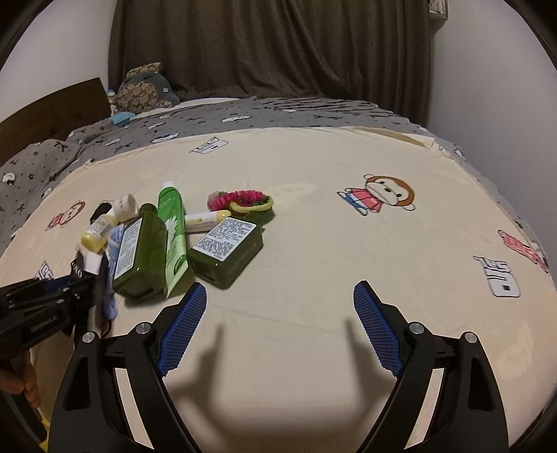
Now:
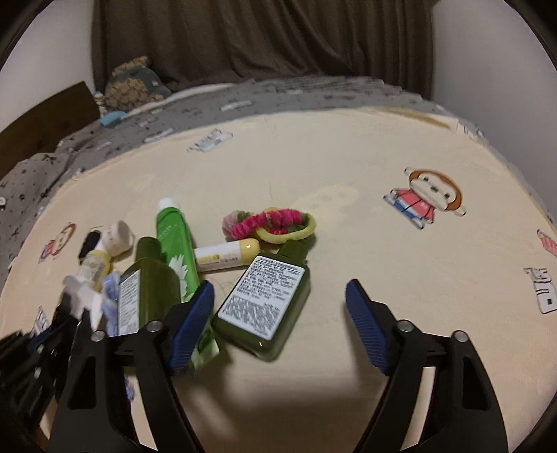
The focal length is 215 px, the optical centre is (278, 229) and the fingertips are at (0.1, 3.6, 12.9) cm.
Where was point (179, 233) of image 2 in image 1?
[176, 204]
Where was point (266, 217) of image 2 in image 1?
[238, 194]
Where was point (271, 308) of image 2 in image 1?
[228, 244]
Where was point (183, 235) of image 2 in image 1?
[179, 205]
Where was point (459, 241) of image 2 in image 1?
[402, 227]
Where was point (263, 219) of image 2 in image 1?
[235, 195]
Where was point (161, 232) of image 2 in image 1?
[162, 203]
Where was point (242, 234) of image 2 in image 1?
[220, 206]
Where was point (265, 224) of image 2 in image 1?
[236, 199]
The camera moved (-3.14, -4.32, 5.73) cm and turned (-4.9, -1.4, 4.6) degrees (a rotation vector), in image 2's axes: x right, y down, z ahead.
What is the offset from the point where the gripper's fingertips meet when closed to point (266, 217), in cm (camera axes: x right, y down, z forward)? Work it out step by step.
In image 1: (238, 194)
Lens distortion: small
With the camera's turn undone = (238, 194) rotated by (4.9, 1.4, -4.6) degrees = (239, 178)
Parallax in y = 178 - 217 = -39 px
Pixels from centre = 178 - 229 = -51 px
Depth = (focal length * move down - pixels from centre * move ahead) / parallax = (215 * (-4.32) - (-51) * 5.73) / (-39) = (-928.8 - (-292.23)) / (-39) = -636.57 / (-39) = 16.3 cm
Right of the camera = (x - centre x) * depth / focal length = (266 - 278) * 16.3 / 215 = -0.9 cm
Down from the camera = (y - centre y) * depth / focal length = (217 - 229) * 16.3 / 215 = -0.9 cm
Offset = (right, down, depth) - fingertips = (-0.9, -0.9, 16.3) - (0.1, 3.6, 12.9) = (-1.0, -4.5, 3.4) cm
Would closing now pinch that exact spot? no
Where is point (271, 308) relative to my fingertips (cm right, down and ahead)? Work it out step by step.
In image 1: (228, 244)
Lens distortion: small
With the camera's turn undone = (228, 244) rotated by (4.9, 1.4, -4.6) degrees = (234, 229)
Parallax in y = 229 - 308 = -79 px
Pixels from centre = 229 - 229 = 0 px
Depth = (focal length * move down - pixels from centre * move ahead) / parallax = (215 * (-4.32) - 0 * 5.73) / (-79) = (-928.8 - 0) / (-79) = -928.8 / (-79) = 11.8 cm
Right of the camera ≈ -0.4 cm
Down from the camera ≈ 4.6 cm
Offset = (right, down, depth) - fingertips = (-0.4, 4.6, 11.8) - (0.1, 3.6, 12.9) = (-0.5, 1.0, -1.1) cm
Would closing now pinch that exact spot? yes
